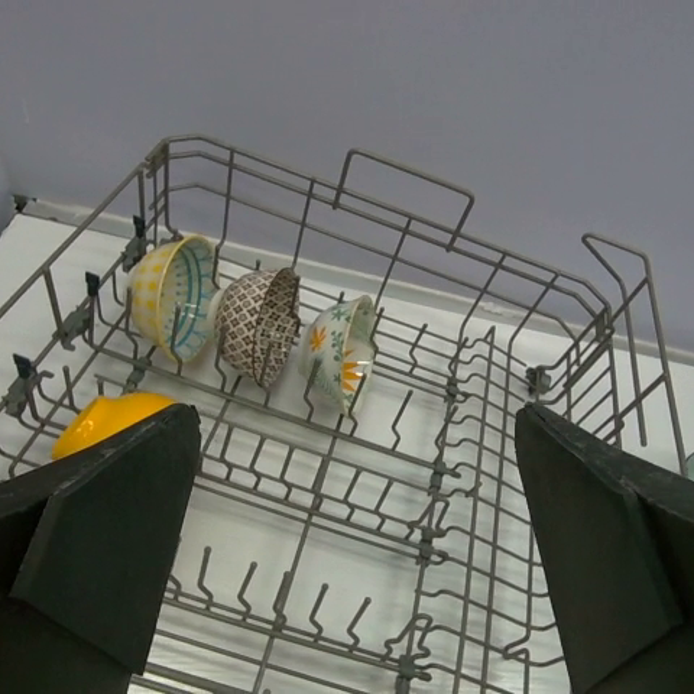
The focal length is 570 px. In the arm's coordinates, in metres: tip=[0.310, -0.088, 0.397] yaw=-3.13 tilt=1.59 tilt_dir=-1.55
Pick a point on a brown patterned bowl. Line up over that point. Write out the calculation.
Brown patterned bowl: at (255, 311)
Where the gripper would land: (234, 680)
Offset right in the image: about -0.034 m (measured parallel to the ground, though from here the point appears right of the landing spot)
Offset up in the image: about 0.254 m
Image right, in the arm's axes = (cos(yaw), sin(yaw)) = (cos(-3.13), sin(-3.13)) = (-1.000, -0.012)
Image up, in the arm's axes = (-sin(yaw), cos(yaw)) = (0.012, -1.000)
Move = offset right * image right + offset up * image up = -0.034 * (-1.000, -0.012) + 0.254 * (0.012, -1.000) = (0.037, -0.254) m
New position = tip + move = (0.310, -0.088) + (0.037, -0.254) = (0.347, -0.342) m
Length of the move = sqrt(0.037^2 + (-0.254)^2) = 0.257 m
Lined up already (within 0.02 m)? 0.257 >= 0.02, so no
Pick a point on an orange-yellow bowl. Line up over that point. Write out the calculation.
Orange-yellow bowl: at (104, 418)
Where the gripper would land: (234, 680)
Offset right in the image: about -0.116 m
Offset up in the image: about 0.124 m
Image right, in the arm's axes = (cos(yaw), sin(yaw)) = (cos(-3.13), sin(-3.13)) = (-1.000, -0.012)
Image up, in the arm's axes = (-sin(yaw), cos(yaw)) = (0.012, -1.000)
Move = offset right * image right + offset up * image up = -0.116 * (-1.000, -0.012) + 0.124 * (0.012, -1.000) = (0.117, -0.123) m
New position = tip + move = (0.310, -0.088) + (0.117, -0.123) = (0.427, -0.211) m
Length of the move = sqrt(0.117^2 + (-0.123)^2) = 0.170 m
Lined up already (within 0.02 m)? 0.170 >= 0.02, so no
